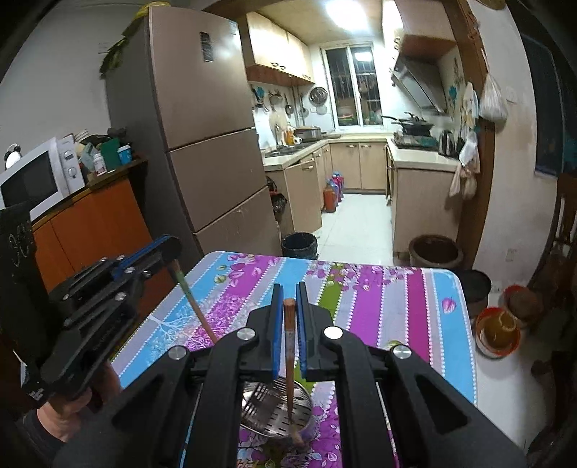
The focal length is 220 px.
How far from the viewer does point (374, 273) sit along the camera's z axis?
20.42 inches

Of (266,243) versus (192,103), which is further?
(266,243)

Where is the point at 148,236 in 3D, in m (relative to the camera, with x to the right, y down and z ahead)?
(-0.652, -0.009, 0.876)

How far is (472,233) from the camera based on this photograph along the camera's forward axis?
1.059 meters

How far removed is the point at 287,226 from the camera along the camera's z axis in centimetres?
185.1

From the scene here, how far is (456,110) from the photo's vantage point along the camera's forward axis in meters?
1.083

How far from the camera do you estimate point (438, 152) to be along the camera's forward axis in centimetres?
134.7

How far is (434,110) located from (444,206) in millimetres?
1048

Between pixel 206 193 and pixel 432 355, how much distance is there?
92.0 centimetres

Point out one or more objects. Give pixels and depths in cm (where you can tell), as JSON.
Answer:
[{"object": "perforated steel utensil holder", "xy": [285, 414]}, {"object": "folding table", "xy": [397, 302], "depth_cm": 42.6}]

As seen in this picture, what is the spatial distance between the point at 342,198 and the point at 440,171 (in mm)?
1758

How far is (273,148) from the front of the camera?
245.8cm

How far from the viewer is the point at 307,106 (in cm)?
288.3

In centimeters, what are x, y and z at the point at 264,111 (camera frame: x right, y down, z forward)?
(-29.2, -146.0, 222.8)

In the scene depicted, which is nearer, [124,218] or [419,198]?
[124,218]

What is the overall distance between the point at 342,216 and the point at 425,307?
2.094m

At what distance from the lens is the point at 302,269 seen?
58.5cm

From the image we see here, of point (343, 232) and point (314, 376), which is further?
point (343, 232)
